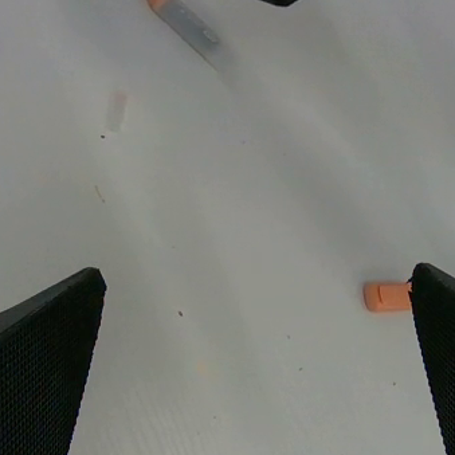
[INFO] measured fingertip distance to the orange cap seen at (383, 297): 0.29 m.
